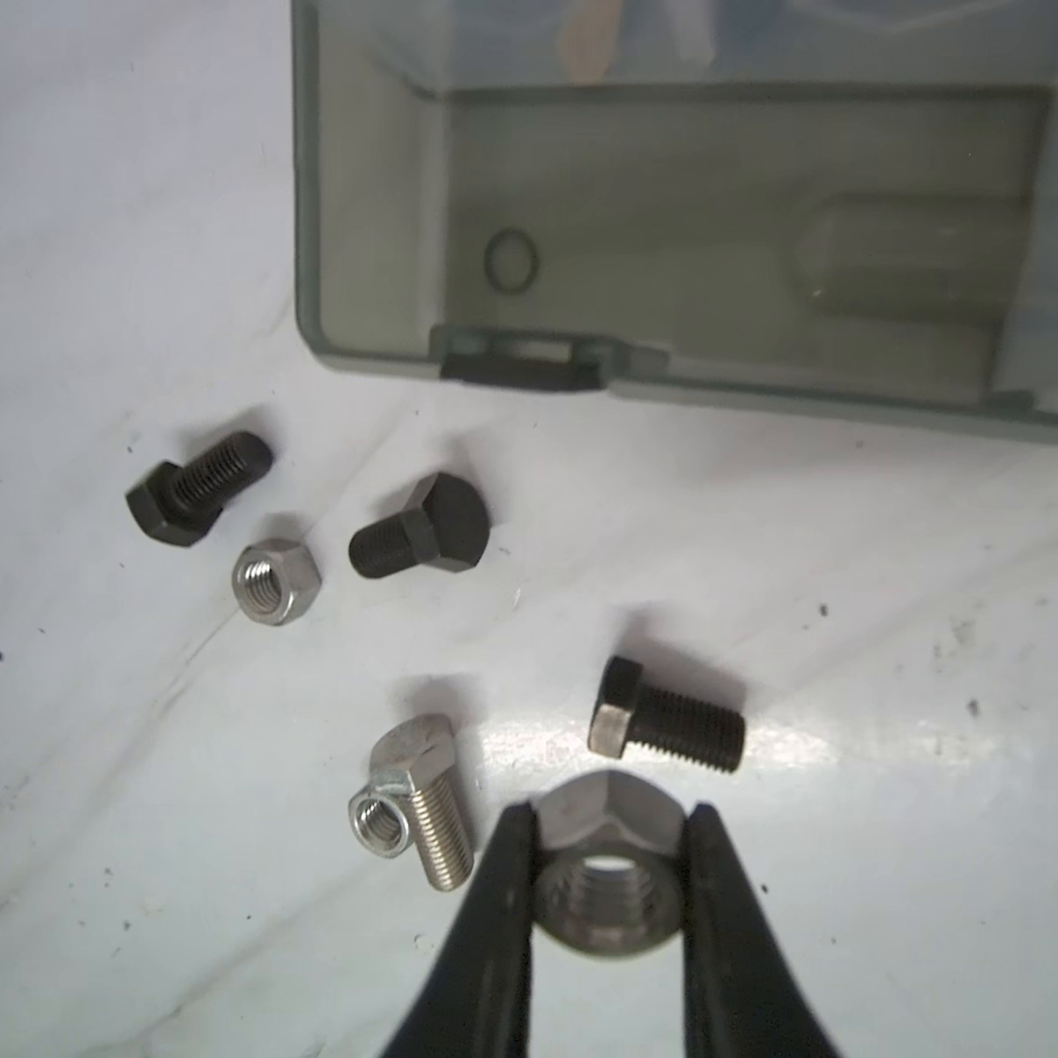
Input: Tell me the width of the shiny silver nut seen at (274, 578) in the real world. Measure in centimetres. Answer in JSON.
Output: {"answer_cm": 2.7}
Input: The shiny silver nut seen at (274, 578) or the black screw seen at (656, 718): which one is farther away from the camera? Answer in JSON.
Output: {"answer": "shiny silver nut"}
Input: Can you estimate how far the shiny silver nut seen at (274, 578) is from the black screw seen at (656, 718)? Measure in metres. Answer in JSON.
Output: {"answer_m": 0.133}
